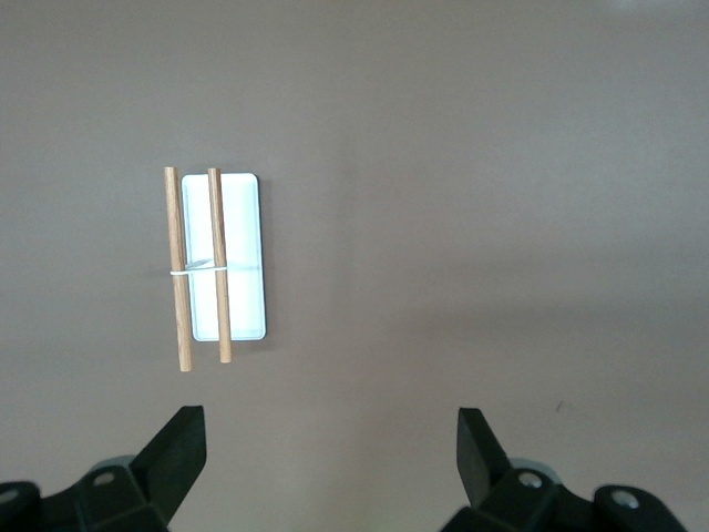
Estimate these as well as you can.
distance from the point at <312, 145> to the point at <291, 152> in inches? 1.2 inches.
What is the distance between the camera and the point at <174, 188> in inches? 19.0 inches.
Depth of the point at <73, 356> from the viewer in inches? 25.2 inches.
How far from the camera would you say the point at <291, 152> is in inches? 24.2 inches.
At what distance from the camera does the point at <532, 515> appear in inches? 3.6 inches.
